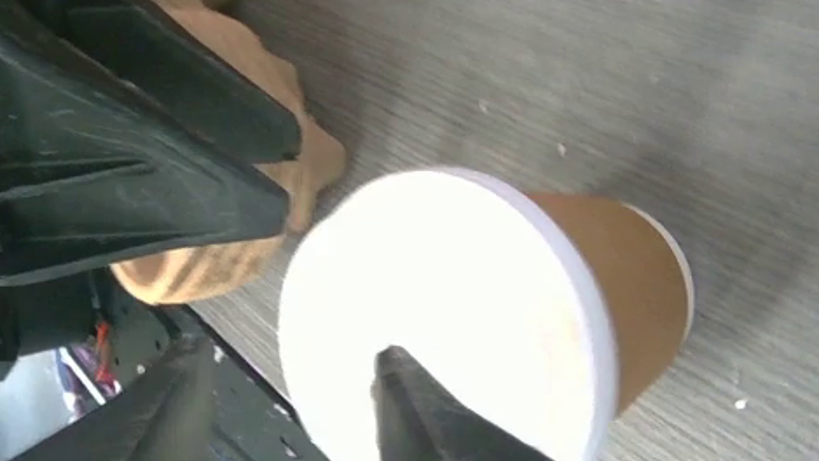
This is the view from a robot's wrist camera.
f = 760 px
Is the gap between the fingertips and the white lid seen at (440, 271) smaller than 10 centimetres? Answer yes or no. -> yes
